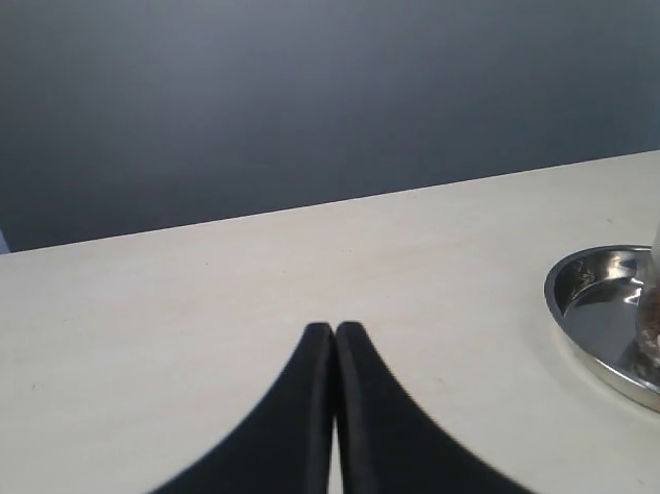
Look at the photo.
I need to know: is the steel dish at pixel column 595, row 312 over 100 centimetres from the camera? nope
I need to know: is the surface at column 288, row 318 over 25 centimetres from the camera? yep
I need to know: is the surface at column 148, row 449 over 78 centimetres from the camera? nope
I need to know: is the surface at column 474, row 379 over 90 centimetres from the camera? nope
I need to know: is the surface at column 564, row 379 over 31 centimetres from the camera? yep
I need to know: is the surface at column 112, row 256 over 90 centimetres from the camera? nope
